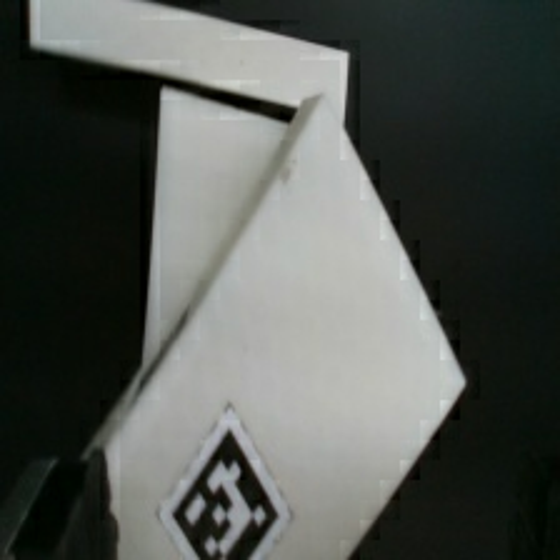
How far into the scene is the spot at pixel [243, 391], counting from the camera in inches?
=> around 4.2in
